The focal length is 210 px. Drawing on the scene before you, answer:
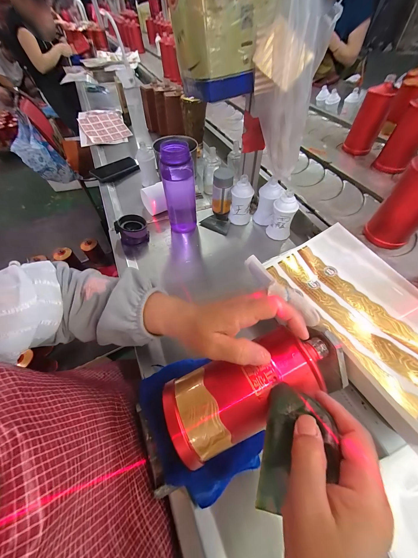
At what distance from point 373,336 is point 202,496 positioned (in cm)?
32.2

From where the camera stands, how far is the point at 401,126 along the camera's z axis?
0.598 meters

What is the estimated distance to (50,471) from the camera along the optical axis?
0.153 meters

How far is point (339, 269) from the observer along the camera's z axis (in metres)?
0.411

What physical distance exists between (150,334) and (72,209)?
1.919m

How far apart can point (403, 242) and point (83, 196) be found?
218.1 centimetres

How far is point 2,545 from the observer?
12.5cm

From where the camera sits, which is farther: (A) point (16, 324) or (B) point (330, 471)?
(A) point (16, 324)

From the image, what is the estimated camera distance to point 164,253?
53.8 cm

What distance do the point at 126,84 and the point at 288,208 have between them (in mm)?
1572

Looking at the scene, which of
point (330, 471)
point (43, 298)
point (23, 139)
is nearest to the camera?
point (330, 471)

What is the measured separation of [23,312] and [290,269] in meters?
0.400

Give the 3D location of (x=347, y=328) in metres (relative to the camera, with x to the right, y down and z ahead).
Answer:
(0.223, 0.079, 0.341)

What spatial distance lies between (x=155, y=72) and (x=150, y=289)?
2.031m

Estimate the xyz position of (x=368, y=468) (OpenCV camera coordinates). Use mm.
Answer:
(110, 130, 145)

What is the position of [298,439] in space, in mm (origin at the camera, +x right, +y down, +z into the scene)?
(70, 126, 165)

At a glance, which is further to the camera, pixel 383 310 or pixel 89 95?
pixel 89 95

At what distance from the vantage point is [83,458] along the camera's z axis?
0.631ft

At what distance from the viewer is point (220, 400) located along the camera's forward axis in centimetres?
21.6

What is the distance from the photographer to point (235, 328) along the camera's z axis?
0.668 feet

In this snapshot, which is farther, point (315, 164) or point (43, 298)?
point (315, 164)

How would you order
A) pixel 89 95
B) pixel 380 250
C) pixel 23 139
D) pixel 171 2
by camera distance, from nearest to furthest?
pixel 171 2, pixel 380 250, pixel 23 139, pixel 89 95

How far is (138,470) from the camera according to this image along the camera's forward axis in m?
0.265
